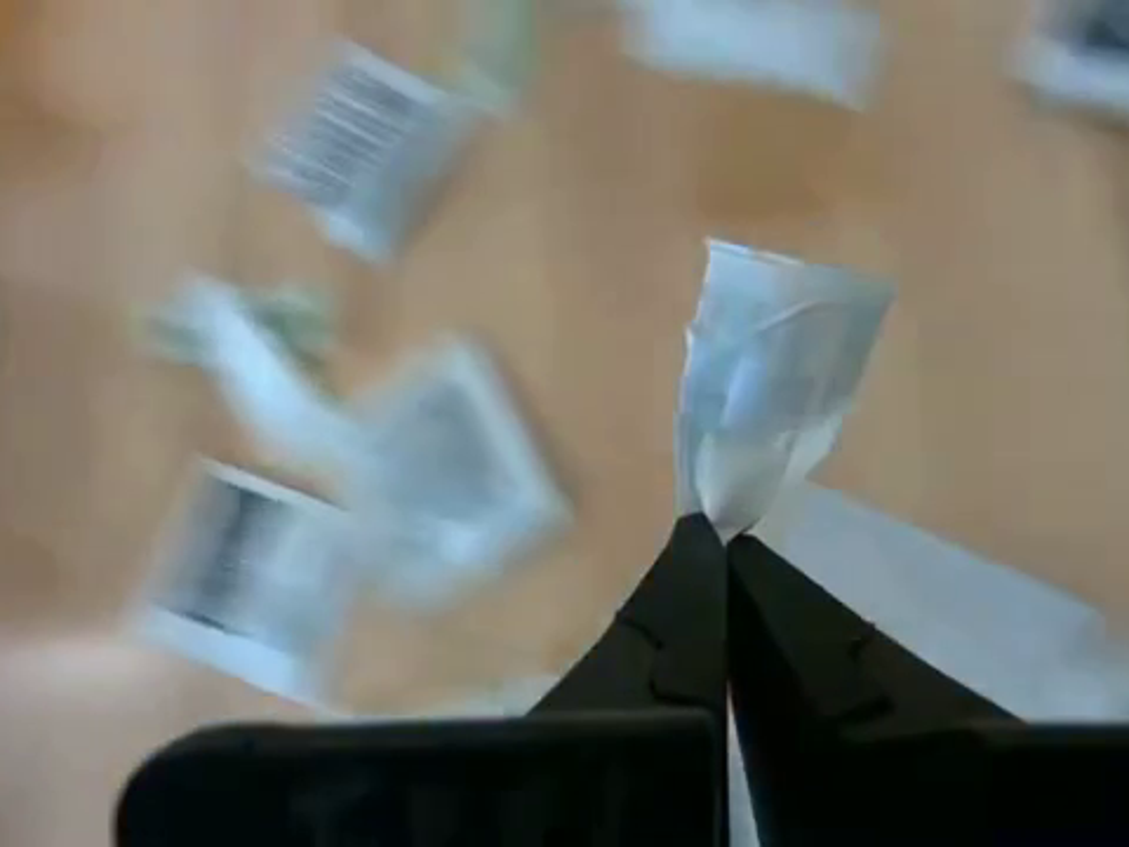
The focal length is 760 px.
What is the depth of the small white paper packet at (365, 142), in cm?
22.1
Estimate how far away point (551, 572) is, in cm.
17.8
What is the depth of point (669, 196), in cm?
18.9
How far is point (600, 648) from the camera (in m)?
0.071
